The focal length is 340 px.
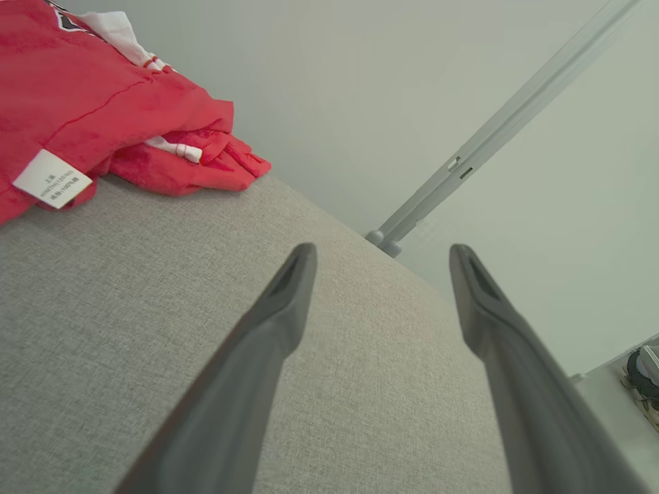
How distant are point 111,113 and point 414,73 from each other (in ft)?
1.60

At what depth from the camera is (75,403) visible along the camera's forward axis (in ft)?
0.55

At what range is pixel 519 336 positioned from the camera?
2.83 inches

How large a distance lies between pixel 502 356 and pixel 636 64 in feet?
2.45

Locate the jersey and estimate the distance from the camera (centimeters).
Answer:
(50,103), 20.7 centimeters

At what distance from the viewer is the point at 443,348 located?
0.37m

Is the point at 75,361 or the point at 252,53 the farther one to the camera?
the point at 252,53

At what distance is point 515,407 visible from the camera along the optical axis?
6.3 cm

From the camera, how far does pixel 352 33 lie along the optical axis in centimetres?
52.7

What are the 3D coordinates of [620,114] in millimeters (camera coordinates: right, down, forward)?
(560, -257, 558)

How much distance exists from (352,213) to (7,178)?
59.2cm

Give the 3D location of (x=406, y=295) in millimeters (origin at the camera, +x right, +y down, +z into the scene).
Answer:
(95, 60, 406)

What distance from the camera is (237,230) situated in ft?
1.00

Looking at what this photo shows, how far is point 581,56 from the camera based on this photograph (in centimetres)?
49.2

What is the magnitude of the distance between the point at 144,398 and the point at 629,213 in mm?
955

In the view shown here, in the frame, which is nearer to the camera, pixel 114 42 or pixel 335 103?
pixel 114 42

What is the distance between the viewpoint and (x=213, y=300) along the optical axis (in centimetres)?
24.5

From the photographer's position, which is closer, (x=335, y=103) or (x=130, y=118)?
(x=130, y=118)
